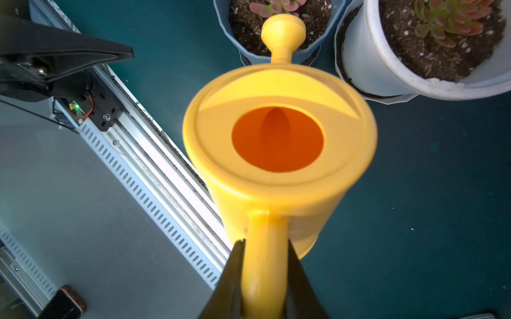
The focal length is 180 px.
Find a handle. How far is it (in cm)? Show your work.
Pixel: (262, 248)
Opposite edges: (243, 263), (287, 264)
Size in pixels = √((287 − 243)² + (264 − 263)²) = 44 px
Physical size ≈ 1.4 cm
Distance from the camera = focal length × physical size ÷ size in pixels = 180 × 1.4 ÷ 44 = 5.7 cm
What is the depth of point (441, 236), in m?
0.308
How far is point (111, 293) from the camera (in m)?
0.423
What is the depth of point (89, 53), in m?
0.167
